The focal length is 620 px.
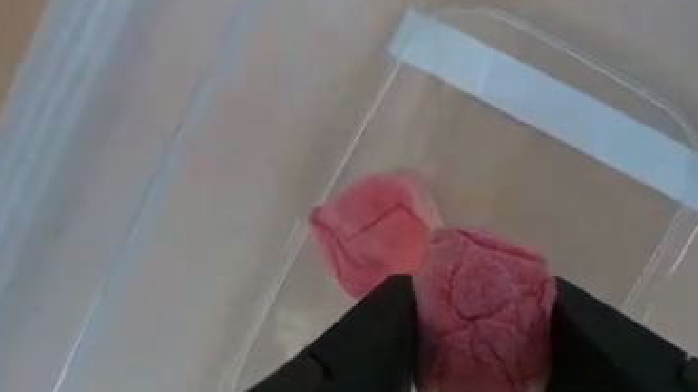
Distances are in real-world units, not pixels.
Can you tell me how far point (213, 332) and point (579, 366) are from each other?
10.1 cm

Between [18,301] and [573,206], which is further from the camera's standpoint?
[18,301]

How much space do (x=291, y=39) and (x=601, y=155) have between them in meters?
0.08

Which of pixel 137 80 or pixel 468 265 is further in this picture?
pixel 137 80

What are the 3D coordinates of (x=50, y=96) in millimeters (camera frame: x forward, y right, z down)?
(155, -72, -24)

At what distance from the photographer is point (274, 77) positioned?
5.77 inches

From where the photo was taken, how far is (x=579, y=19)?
0.443 ft

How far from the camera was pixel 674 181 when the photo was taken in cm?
13.5

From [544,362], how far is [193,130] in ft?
0.33

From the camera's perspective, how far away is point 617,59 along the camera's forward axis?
0.441 feet

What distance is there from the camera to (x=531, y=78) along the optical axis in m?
0.14

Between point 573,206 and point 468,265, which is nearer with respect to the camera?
point 468,265

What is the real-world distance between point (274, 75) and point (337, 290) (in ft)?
0.17

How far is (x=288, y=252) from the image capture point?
150mm

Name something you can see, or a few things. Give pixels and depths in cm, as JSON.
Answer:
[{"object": "tupperware", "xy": [116, 212], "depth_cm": 15.6}, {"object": "pink berry", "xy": [484, 322], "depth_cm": 8.7}]

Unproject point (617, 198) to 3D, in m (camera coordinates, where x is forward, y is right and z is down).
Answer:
(0.137, 0.062, 0.001)

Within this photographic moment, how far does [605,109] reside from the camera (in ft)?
0.45

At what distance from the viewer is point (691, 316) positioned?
137 mm
